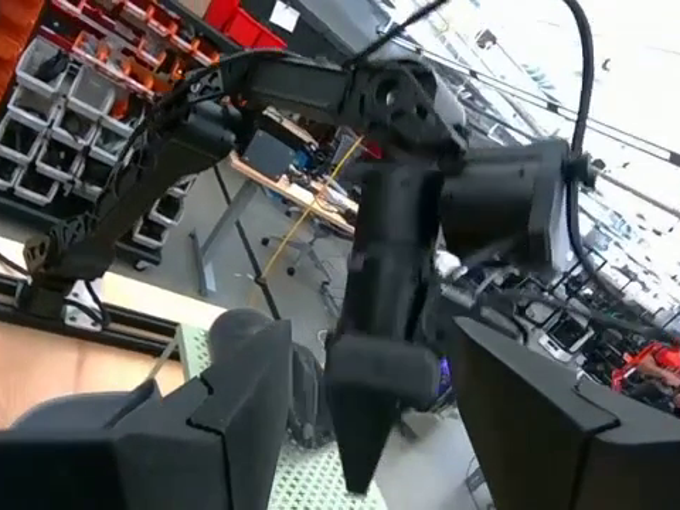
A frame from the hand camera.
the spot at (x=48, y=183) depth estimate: 2.01 m
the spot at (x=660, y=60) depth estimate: 3.69 m
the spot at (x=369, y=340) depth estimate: 0.22 m
